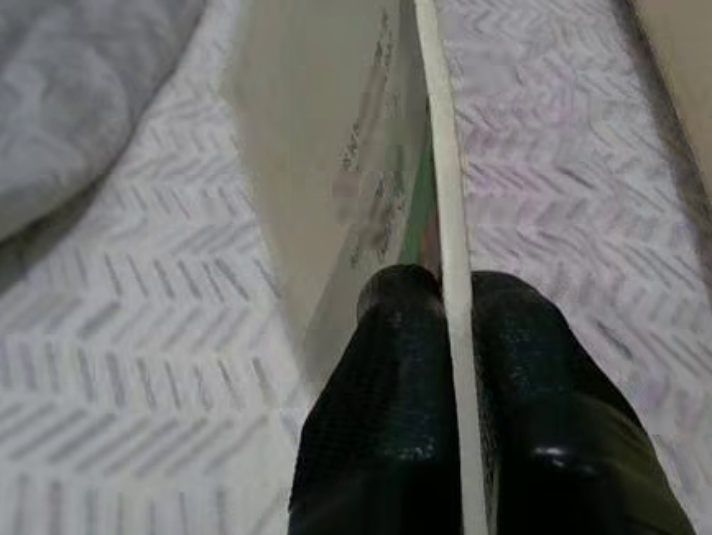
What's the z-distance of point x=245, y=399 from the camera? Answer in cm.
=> Roughly 36.4 cm.
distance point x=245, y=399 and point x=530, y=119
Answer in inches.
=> Roughly 12.2 in.
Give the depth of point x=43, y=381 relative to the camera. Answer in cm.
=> Roughly 37.8 cm.
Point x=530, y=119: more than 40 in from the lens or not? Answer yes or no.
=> No.
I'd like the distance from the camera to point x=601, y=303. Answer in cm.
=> Roughly 39.2 cm.
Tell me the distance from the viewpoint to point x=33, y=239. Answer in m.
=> Roughly 0.442 m.
